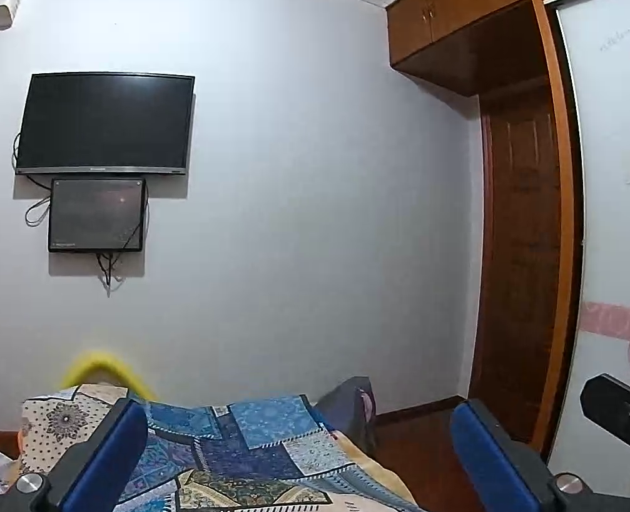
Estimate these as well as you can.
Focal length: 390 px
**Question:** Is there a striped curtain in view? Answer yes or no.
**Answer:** no

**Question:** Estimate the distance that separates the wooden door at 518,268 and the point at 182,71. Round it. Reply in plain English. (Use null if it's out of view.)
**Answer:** Looks like 2.0 m.

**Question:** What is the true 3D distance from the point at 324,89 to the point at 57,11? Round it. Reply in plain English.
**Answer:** About 1.4 m.

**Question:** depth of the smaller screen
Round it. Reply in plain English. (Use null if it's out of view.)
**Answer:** Depth: 1.3 m.

